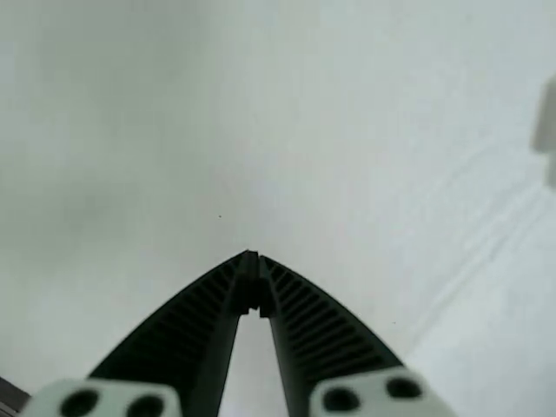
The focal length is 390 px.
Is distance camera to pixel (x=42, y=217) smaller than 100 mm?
No.
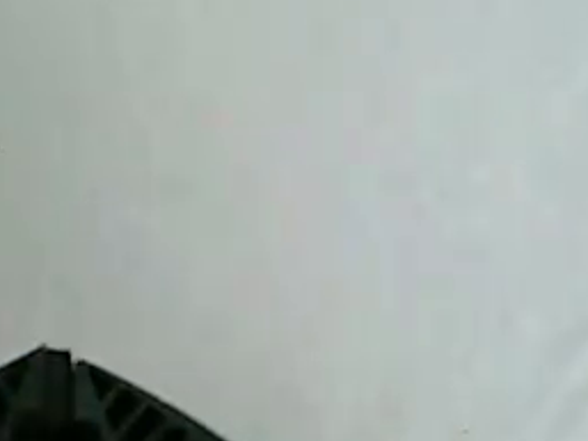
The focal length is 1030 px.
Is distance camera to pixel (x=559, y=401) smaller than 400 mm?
Yes.
